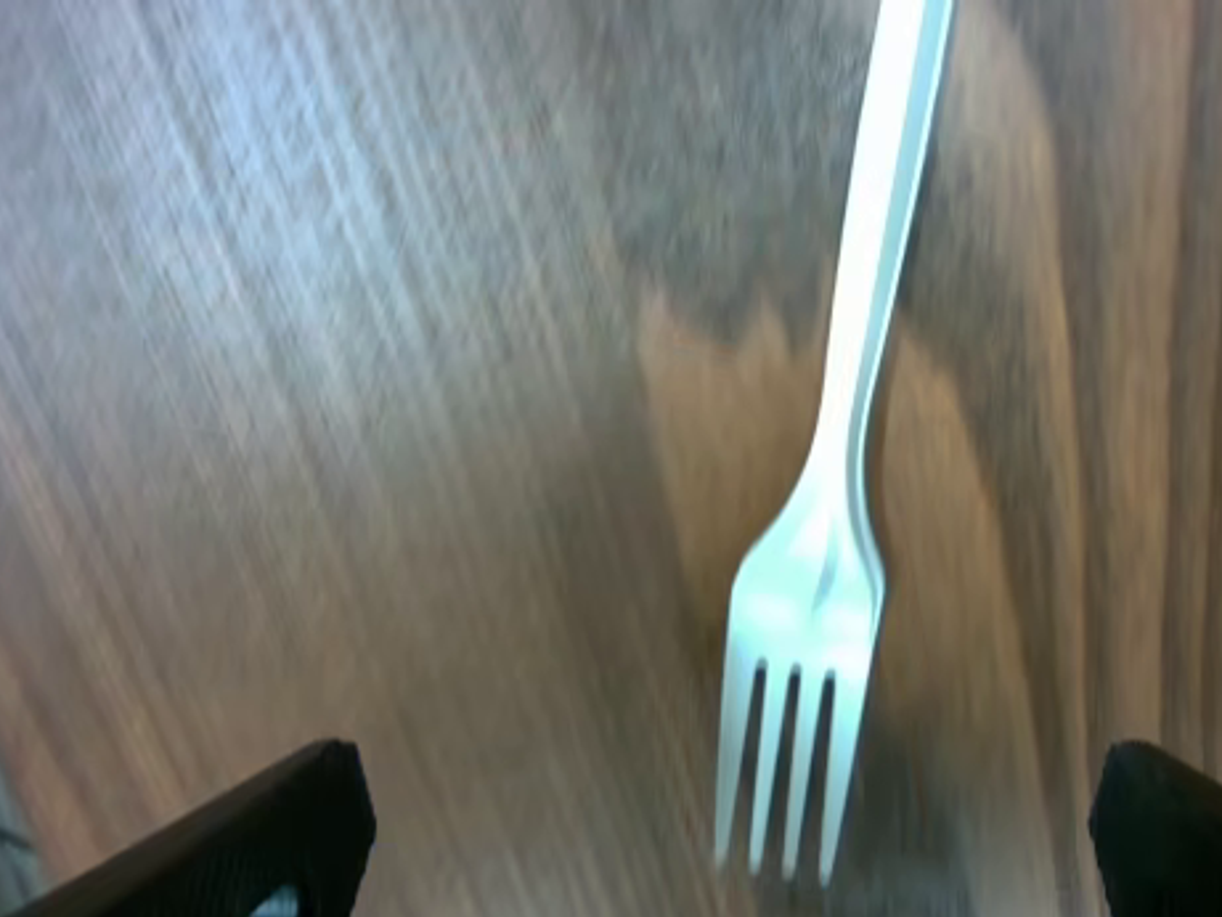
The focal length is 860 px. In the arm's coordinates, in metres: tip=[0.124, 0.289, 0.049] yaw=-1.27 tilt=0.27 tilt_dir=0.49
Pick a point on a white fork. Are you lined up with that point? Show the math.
White fork: at (849, 478)
Where the gripper would land: (752, 602)
Error right in the picture ≈ 0.017 m
Error up in the picture ≈ 0.024 m
Picture right, in the arm's axes = (cos(yaw), sin(yaw)) = (cos(-1.27), sin(-1.27)) = (0.296, -0.955)
Picture up, in the arm's axes = (-sin(yaw), cos(yaw)) = (0.955, 0.296)
Move = error right × picture right + error up × picture up = 0.017 × (0.296, -0.955) + 0.024 × (0.955, 0.296) = (0.028, -0.009) m
Goal = tip + move = (0.124, 0.289) + (0.028, -0.009) = (0.152, 0.280) m
Distance to move = √(0.028² + (-0.009)²) = 0.029 m
Lined up (within 0.02 m)? 0.029 ≥ 0.02, so no
